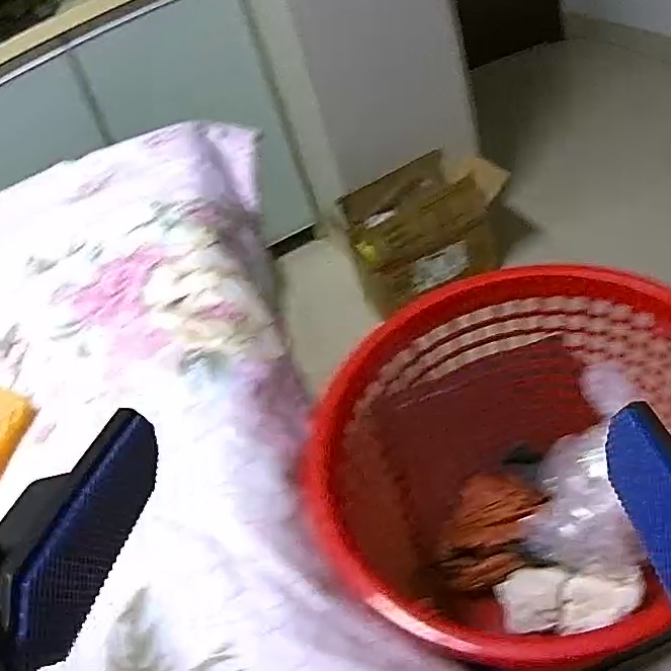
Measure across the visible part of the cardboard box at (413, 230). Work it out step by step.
True size ≈ 32.0 cm
Opposite edges: (351, 257), (499, 194)
Size in the image = √((499 − 351)² + (257 − 194)²) = 161 px
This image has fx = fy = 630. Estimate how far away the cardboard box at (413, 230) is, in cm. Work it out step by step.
Distance from the camera = focal length × true size / size in the image = 630 × 32.0 / 161 = 125.2 cm
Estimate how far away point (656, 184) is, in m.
1.474
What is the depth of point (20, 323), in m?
0.376
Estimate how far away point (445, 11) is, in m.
1.169
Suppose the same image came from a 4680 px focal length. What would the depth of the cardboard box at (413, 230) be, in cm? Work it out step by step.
Distance from the camera = focal length × true size / size in the image = 4680 × 32.0 / 161 = 930.2 cm
